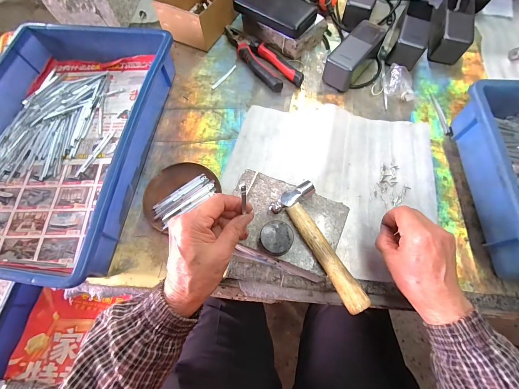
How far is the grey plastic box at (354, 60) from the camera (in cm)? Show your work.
Edge pixels: (378, 25), (327, 84)
True span parallel to the image plane ≈ 14.8 cm
Span in pixels = √((378 - 327)² + (84 - 25)²) = 78 px
Focal length ≈ 250 px
Distance from the camera = focal length × true span / span in pixels = 250 × 14.8 / 78 = 47.4 cm
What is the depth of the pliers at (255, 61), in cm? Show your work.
Edge pixels: (224, 28), (300, 87)
True span parallel to the image plane ≈ 19.1 cm
Span in pixels = √((300 - 224)² + (87 - 28)²) = 96 px
Distance from the camera = focal length × true span / span in pixels = 250 × 19.1 / 96 = 49.7 cm
